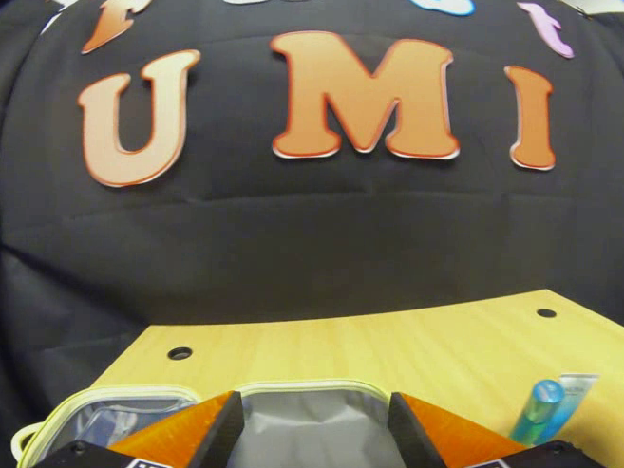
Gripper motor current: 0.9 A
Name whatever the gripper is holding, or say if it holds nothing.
Nothing
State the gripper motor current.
0.9 A
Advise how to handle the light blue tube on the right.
Grip it gently so that its contents aren't squeezed out.
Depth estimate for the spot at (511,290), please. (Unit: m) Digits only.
0.705
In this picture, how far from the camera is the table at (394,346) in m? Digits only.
0.569
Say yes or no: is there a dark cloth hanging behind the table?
Yes
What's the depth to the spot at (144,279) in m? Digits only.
0.659
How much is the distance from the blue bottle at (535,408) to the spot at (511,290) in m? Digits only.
0.628
